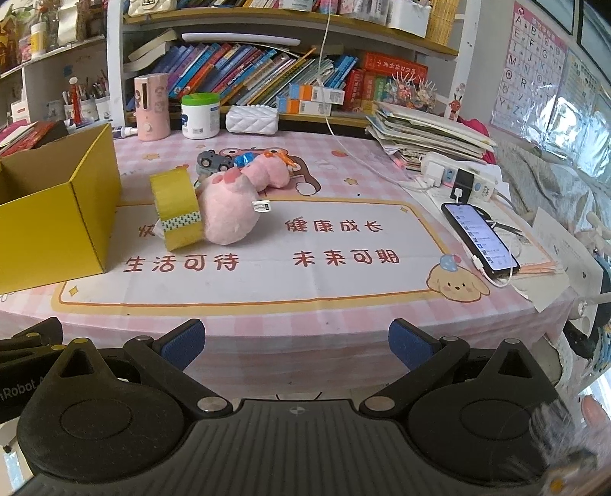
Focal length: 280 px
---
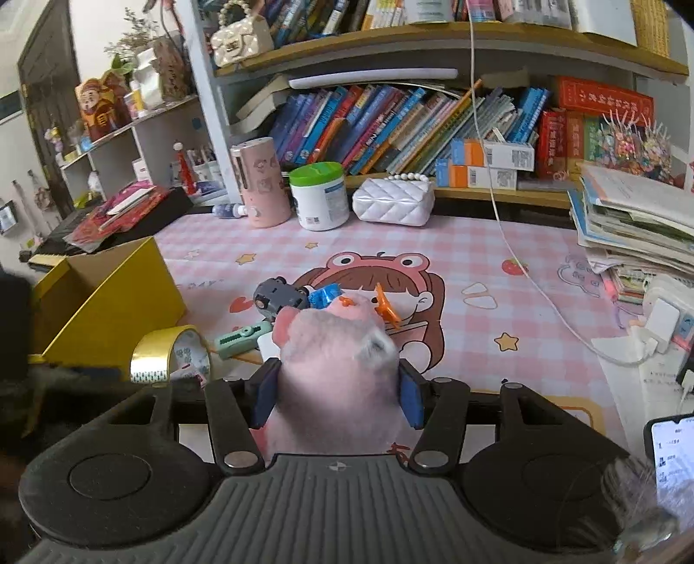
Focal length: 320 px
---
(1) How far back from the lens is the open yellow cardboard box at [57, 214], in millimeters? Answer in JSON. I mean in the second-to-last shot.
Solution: {"estimate_mm": 207}
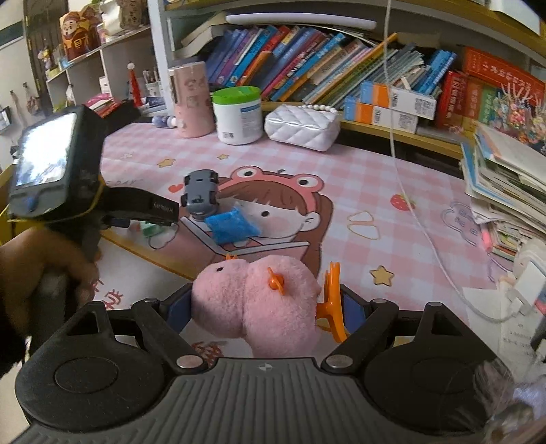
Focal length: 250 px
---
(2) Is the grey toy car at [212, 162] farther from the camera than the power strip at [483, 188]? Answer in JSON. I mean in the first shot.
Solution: {"estimate": false}
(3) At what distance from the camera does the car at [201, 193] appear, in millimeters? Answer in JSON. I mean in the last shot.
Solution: {"estimate_mm": 294}
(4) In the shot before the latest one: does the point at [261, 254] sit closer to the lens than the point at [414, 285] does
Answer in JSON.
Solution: {"estimate": false}
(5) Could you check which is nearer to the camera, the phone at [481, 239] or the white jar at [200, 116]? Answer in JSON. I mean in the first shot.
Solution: {"estimate": "phone"}
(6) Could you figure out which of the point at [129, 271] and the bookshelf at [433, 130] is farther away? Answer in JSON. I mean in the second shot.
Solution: {"estimate": "bookshelf at [433, 130]"}
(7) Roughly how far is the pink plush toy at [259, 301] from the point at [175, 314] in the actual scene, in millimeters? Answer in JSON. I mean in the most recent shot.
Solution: {"estimate_mm": 38}
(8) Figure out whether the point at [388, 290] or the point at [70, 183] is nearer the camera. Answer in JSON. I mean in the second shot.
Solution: {"estimate": "point at [388, 290]"}
